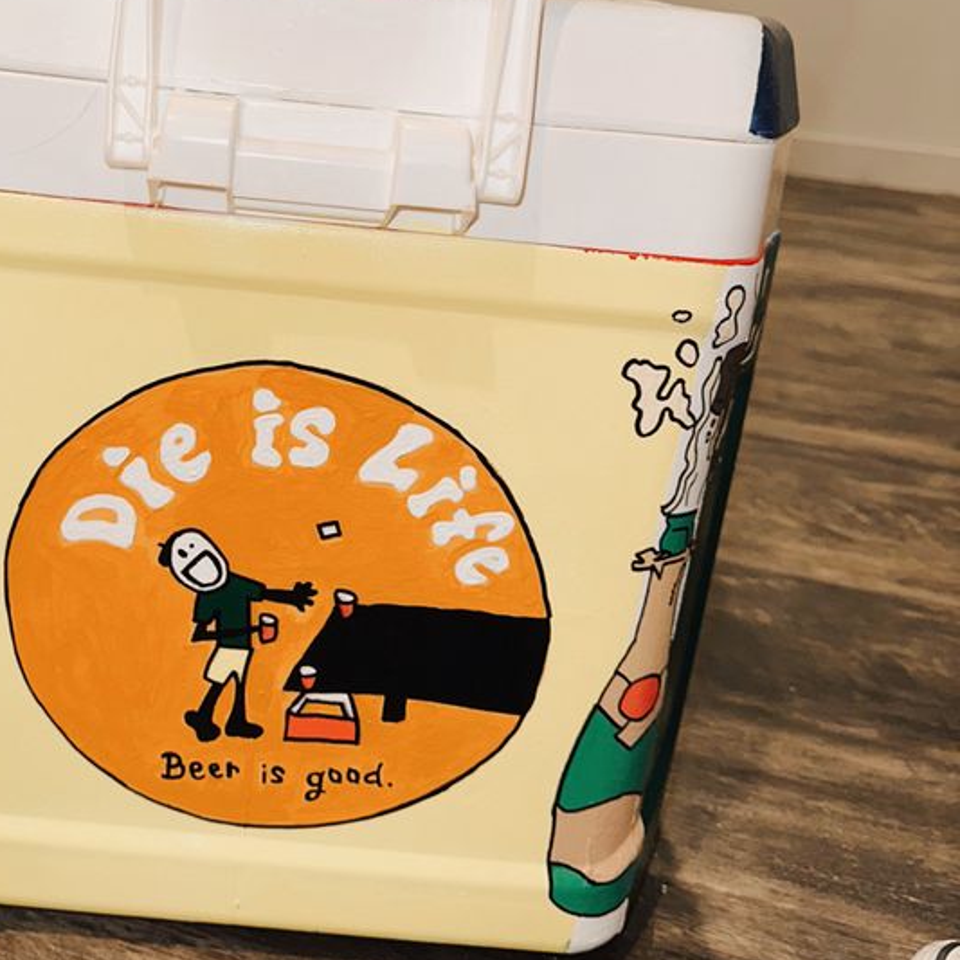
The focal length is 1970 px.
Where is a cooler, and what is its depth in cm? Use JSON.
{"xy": [280, 397], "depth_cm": 81.8}
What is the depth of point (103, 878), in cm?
88.6
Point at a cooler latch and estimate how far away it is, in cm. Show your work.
Pixel: (314, 164)
Edges: (152, 146), (472, 179)
Apparent size = √((472 − 152)² + (179 − 146)²) = 322 px
True size ≈ 12.6 cm
Depth = focal length × true size / apparent size = 1970 × 12.6 / 322 = 77.1 cm
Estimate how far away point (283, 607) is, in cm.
84.9
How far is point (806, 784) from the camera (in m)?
1.080
